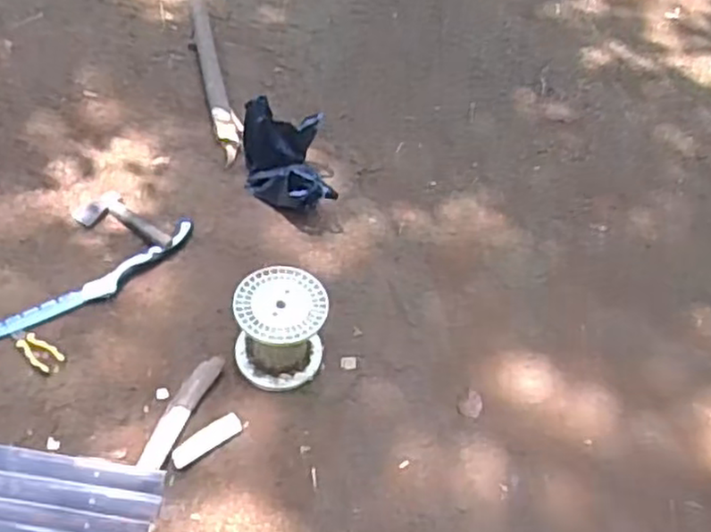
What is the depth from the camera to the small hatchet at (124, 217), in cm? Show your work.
Edge pixels: (72, 212), (170, 237)
Real size across the view ≈ 25.4 cm
Apparent size = √((170 - 72)² + (237 - 212)²) = 101 px
Focal length ≈ 710 px
Distance = focal length × real size / apparent size = 710 × 25.4 / 101 = 178.6 cm
